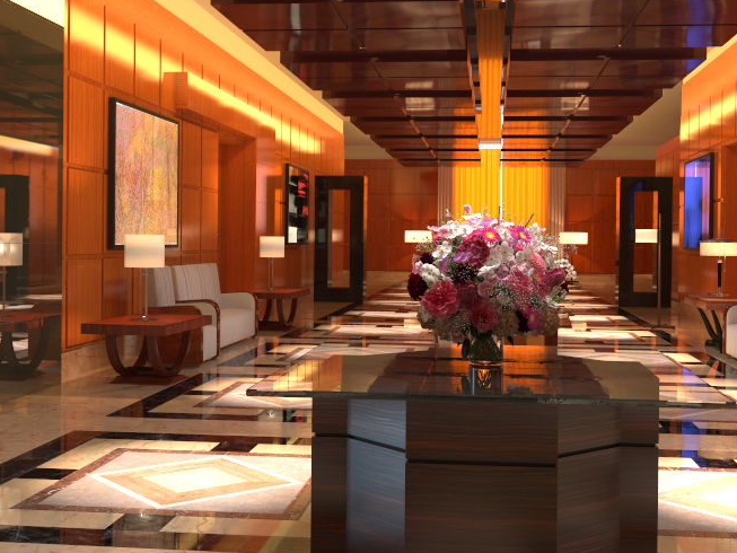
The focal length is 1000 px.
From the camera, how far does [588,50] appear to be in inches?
433

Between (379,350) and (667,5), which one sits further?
(667,5)

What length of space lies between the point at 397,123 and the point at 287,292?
5.43m

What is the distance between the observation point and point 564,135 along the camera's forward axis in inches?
774

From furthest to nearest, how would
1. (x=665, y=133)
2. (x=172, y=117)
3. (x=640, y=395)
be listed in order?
(x=665, y=133), (x=172, y=117), (x=640, y=395)

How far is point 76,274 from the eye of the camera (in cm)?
890

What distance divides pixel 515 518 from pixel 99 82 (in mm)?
7167

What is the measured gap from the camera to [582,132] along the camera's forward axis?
18.6 meters

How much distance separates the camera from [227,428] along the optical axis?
6616 mm

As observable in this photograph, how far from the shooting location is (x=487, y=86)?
18793 mm

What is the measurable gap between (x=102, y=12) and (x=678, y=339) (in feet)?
26.6

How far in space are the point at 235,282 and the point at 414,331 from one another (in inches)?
119

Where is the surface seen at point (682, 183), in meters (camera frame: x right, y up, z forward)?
(5.40, 1.60, 17.08)

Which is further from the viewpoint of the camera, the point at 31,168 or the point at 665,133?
the point at 665,133

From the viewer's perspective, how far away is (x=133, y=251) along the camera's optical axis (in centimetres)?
845

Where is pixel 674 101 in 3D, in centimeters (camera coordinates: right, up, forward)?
(634, 364, 2053)

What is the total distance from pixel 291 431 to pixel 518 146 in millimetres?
15782

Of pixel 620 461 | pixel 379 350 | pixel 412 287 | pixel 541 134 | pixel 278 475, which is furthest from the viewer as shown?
pixel 541 134

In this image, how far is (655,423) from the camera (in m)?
3.75

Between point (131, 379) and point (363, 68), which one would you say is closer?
point (131, 379)

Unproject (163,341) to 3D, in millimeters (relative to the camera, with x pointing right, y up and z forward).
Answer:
(-1959, -617, 9595)

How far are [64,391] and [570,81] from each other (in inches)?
297

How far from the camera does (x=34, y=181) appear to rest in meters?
7.93
